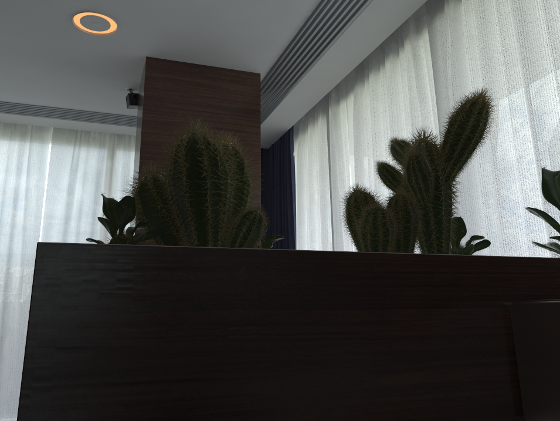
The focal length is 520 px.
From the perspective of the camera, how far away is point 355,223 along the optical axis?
76 centimetres

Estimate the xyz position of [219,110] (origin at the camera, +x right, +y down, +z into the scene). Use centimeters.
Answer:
(-41, -67, 347)

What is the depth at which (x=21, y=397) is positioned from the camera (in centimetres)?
48

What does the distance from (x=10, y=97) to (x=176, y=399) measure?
4.15m

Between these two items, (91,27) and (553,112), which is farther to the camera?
(91,27)

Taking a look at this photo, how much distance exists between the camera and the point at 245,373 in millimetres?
551

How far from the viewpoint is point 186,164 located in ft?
1.95

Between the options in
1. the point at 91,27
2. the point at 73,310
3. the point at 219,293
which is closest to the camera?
the point at 73,310

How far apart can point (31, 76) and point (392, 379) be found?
12.3 feet

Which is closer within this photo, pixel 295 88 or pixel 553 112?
pixel 553 112

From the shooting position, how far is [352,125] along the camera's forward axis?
3790 millimetres

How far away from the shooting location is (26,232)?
447 centimetres

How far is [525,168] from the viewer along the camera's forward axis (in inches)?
86.6

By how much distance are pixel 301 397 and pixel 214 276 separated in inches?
6.2

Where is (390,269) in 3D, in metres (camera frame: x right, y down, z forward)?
(0.13, 0.07, 0.63)

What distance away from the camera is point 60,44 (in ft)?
10.5

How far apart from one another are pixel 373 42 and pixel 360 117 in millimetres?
590

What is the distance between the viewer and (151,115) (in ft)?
10.8

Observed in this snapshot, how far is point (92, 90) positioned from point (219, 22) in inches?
56.0

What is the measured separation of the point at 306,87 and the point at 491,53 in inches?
66.5

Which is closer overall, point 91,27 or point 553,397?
point 553,397

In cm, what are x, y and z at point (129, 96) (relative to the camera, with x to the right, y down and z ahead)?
(-112, -85, 382)

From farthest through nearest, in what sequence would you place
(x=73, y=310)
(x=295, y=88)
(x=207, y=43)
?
(x=295, y=88)
(x=207, y=43)
(x=73, y=310)
